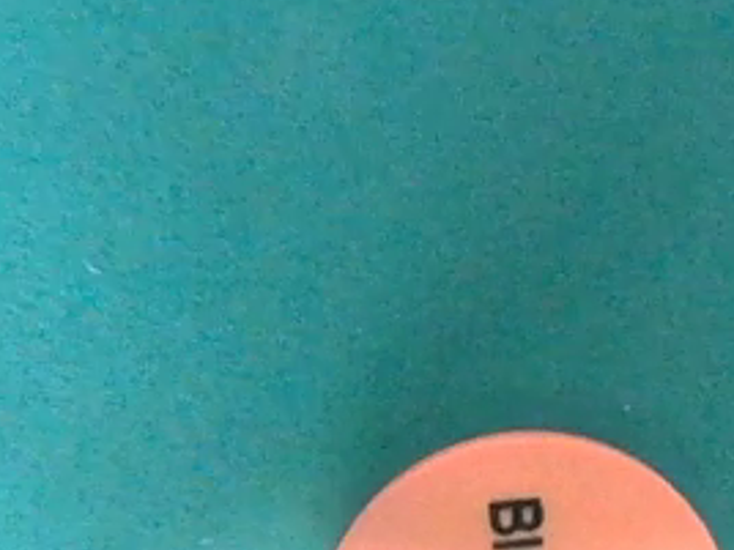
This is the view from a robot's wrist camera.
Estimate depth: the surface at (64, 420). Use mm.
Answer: about 124 millimeters
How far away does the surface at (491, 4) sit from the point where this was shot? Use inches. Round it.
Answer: about 5 inches
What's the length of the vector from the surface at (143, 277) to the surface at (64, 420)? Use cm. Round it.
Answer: about 2 centimeters
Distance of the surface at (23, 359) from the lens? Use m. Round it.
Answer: about 0.12 meters
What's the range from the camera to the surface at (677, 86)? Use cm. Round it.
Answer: about 12 centimeters
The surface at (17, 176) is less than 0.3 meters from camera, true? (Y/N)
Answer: Y
